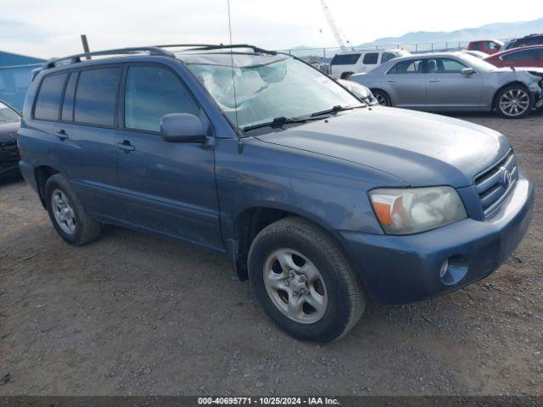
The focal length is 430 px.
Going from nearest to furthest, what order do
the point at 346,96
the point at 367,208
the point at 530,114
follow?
the point at 367,208 → the point at 346,96 → the point at 530,114

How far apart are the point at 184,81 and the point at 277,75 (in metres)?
0.81

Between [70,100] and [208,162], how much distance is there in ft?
6.59

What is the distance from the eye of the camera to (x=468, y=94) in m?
9.54

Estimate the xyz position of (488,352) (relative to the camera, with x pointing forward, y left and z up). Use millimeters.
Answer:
(2512, -1259, -865)

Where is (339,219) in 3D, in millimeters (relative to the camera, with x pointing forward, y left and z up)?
(2295, -362, -83)

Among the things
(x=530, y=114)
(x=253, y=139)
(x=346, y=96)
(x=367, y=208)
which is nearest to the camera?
(x=367, y=208)

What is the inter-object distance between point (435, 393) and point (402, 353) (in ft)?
1.12

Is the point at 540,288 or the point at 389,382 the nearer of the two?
the point at 389,382

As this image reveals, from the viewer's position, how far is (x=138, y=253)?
4250mm

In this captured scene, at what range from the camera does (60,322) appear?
3.18 m

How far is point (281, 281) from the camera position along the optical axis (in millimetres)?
2723

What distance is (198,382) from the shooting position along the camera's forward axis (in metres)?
2.47

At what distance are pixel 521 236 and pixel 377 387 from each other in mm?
1288

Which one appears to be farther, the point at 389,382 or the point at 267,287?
the point at 267,287

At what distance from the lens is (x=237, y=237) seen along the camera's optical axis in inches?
114

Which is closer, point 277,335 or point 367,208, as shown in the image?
point 367,208

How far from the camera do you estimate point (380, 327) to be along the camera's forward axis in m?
2.83

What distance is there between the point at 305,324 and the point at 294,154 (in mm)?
1048

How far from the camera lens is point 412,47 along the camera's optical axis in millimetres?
46438

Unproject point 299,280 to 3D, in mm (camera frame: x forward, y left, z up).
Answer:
(2611, -167, -464)

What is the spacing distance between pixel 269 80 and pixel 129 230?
8.18 feet

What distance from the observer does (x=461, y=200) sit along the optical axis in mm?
2322
